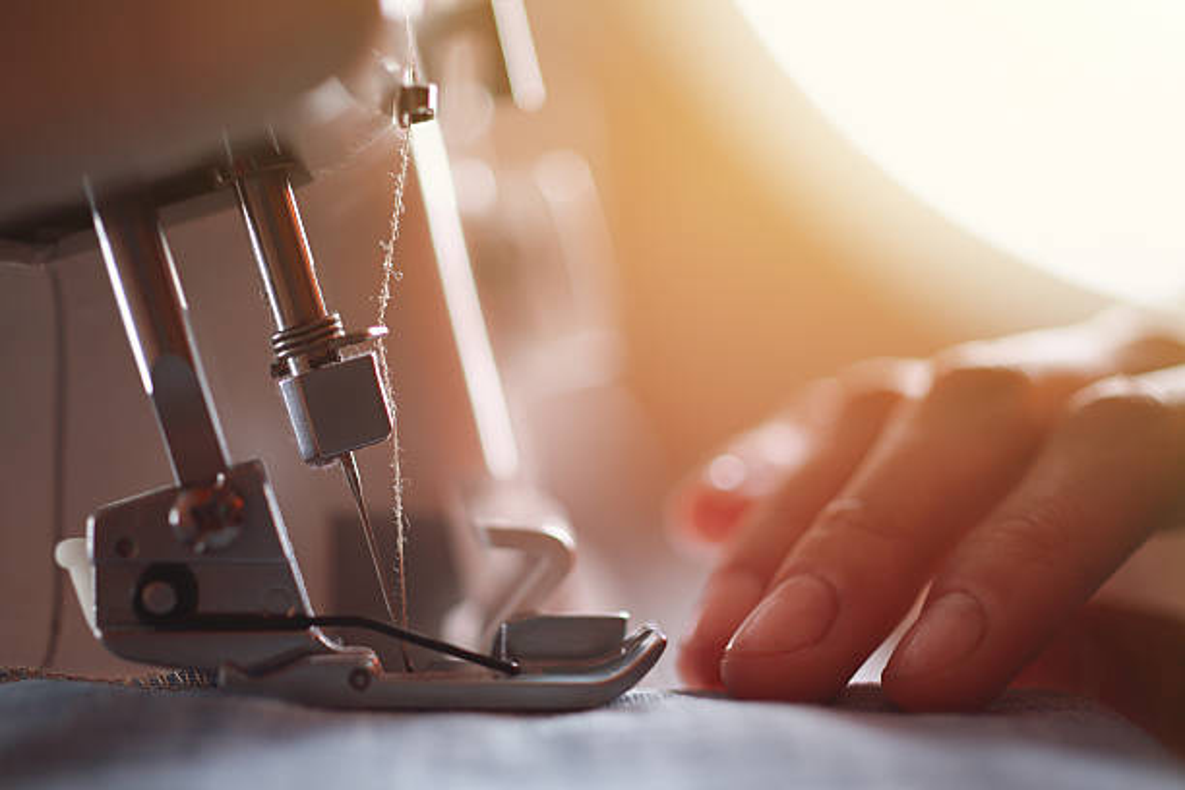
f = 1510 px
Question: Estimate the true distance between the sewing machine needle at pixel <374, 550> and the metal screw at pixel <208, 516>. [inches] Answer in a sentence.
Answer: My estimate is 0.5in.

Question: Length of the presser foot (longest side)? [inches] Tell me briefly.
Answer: 1.2in or so.

